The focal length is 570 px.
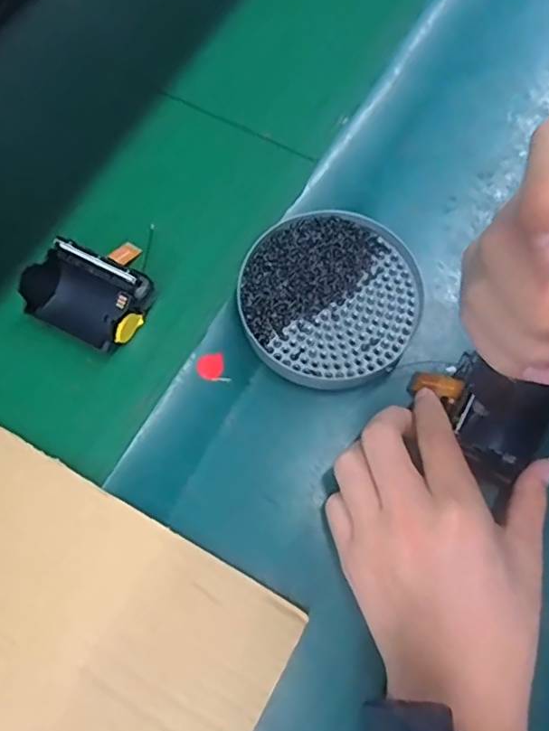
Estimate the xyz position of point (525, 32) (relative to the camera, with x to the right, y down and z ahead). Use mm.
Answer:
(196, -260, 455)

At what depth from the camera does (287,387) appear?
1.167ft

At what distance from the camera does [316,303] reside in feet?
1.182

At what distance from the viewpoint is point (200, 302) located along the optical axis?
0.383 m

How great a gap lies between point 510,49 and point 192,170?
264 millimetres

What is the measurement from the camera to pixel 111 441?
34.6 cm

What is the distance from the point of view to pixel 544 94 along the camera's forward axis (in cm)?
43.2

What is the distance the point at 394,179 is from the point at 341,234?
0.070m

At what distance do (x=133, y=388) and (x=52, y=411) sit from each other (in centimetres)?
5.2

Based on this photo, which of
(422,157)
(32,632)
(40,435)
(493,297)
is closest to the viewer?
(493,297)

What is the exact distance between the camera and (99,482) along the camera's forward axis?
335 millimetres

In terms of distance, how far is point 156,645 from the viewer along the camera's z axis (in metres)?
0.298

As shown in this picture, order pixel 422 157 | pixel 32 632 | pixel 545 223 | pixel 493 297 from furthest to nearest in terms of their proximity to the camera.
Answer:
pixel 422 157 > pixel 32 632 > pixel 493 297 > pixel 545 223

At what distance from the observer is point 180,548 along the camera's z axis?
0.314 meters

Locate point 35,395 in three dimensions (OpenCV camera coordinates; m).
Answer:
(-0.151, 0.019, 0.362)

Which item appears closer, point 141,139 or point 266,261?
point 266,261

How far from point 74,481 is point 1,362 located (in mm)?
98

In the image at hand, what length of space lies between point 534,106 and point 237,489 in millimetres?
354

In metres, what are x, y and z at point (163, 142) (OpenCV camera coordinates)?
(-0.083, -0.167, 0.437)

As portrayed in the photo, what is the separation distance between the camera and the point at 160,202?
1.369 ft

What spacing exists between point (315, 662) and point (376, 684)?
34mm

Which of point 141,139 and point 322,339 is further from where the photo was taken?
point 141,139

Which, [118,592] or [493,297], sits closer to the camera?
[493,297]
